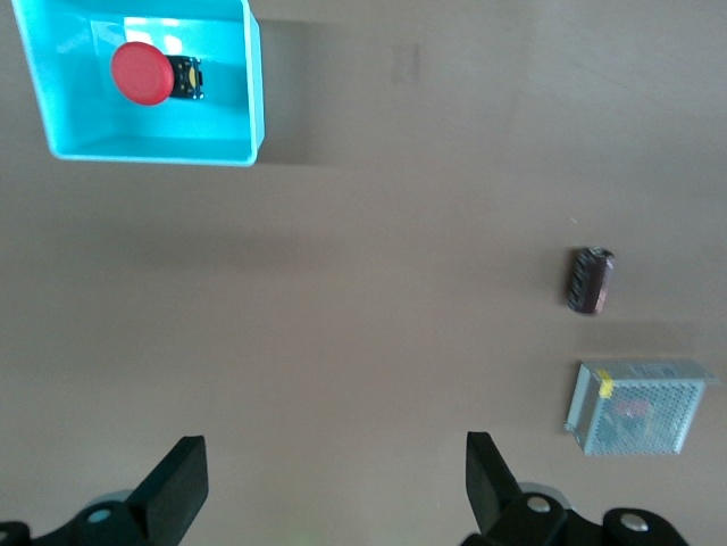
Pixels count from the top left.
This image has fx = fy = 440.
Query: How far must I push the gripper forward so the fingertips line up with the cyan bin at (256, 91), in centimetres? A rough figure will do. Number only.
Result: 17
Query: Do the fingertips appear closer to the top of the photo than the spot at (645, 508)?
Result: yes
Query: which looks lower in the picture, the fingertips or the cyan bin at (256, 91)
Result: the fingertips
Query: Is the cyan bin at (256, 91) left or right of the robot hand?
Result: left
